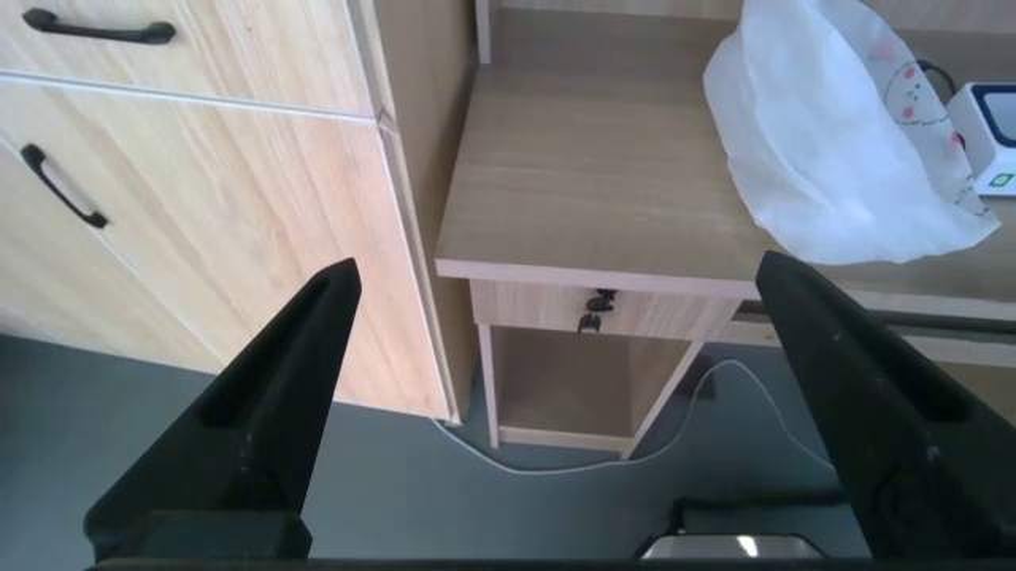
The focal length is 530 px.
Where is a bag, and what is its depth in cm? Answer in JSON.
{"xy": [826, 129], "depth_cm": 46.0}
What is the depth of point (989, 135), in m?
0.52
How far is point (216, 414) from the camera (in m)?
0.09
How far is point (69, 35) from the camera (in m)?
0.41
